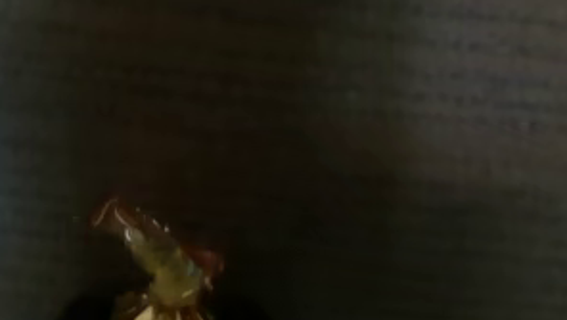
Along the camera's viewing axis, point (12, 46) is 7.8 cm out.
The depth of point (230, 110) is 8.6 cm.
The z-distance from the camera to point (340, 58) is 8.6 cm.
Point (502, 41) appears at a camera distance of 8.8 cm.
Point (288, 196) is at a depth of 9.3 cm.
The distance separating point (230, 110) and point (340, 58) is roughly 1.6 cm.
